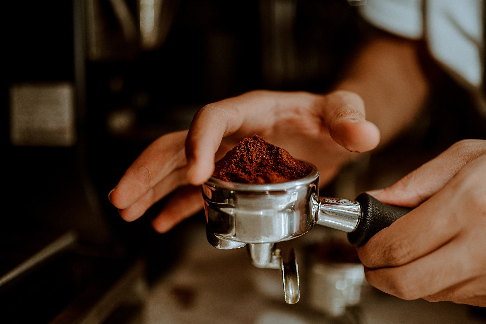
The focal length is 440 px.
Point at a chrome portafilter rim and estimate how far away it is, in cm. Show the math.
Location: (266, 186)
Edge pixels: (204, 183), (318, 177)
Size in the image = √((318 − 204)² + (183 − 177)²) = 114 px
Physical size ≈ 6.8 cm
Depth = focal length × physical size / size in the image = 440 × 6.8 / 114 = 26.2 cm
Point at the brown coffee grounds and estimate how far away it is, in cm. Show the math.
Location: (259, 164)
Edge pixels: (217, 162), (311, 167)
Size in the image = √((311 − 217)² + (167 − 162)²) = 94 px
Physical size ≈ 6.0 cm
Depth = focal length × physical size / size in the image = 440 × 6.0 / 94 = 28.1 cm
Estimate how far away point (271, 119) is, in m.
0.379
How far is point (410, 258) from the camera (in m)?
0.321
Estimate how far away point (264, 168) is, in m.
0.277
